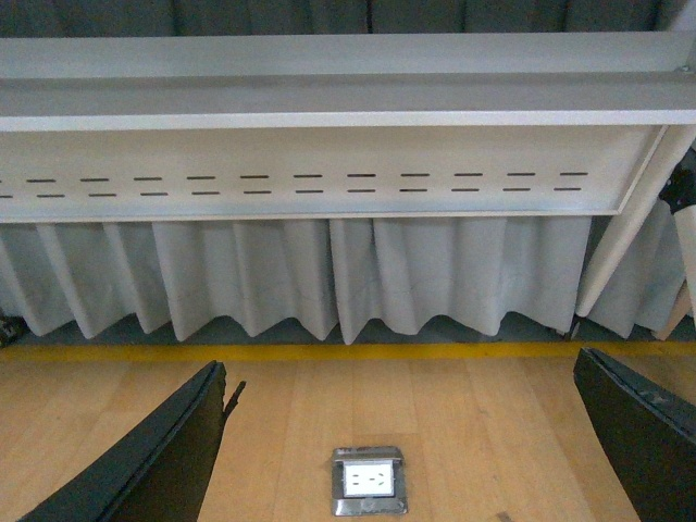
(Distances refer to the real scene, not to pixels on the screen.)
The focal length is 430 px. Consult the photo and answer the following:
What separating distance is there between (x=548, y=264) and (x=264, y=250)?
0.569 metres

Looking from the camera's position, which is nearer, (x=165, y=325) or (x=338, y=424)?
(x=338, y=424)

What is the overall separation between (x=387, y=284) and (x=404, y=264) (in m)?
0.051

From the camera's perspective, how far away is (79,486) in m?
0.064

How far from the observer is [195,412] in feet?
0.270

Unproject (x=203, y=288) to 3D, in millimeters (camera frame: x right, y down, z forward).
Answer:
(-311, 48, 931)

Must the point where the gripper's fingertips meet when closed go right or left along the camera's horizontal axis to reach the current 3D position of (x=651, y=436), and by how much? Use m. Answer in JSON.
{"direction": "right", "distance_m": 0.047}

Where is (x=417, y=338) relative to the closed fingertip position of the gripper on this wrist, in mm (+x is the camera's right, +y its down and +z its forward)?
(149, 144, 896)

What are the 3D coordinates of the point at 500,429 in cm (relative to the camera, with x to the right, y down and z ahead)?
(27.9, 29.8, 78.9)

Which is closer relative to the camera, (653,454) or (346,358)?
(653,454)

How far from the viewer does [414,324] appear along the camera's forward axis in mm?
894

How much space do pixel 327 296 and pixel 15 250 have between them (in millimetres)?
631

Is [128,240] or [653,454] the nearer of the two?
[653,454]

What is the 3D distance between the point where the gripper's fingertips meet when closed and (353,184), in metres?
0.662

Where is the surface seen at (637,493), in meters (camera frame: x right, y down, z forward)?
(0.055, 0.043, 0.082)

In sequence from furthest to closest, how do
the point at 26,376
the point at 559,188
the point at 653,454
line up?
1. the point at 26,376
2. the point at 559,188
3. the point at 653,454

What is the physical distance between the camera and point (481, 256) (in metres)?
0.838

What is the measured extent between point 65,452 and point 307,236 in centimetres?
57.6

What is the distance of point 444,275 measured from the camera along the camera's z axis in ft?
3.031

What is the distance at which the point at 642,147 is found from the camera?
0.670 m

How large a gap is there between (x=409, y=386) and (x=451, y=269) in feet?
0.852

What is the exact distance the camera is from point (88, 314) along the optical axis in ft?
2.933

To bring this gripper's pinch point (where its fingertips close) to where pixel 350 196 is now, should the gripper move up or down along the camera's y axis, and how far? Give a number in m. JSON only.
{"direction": "up", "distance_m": 0.144}

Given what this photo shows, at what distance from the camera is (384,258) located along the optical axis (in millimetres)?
850

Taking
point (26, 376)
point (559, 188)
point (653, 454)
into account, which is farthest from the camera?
point (26, 376)

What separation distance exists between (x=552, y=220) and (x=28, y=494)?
1.012 m

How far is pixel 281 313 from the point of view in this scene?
3.137 ft
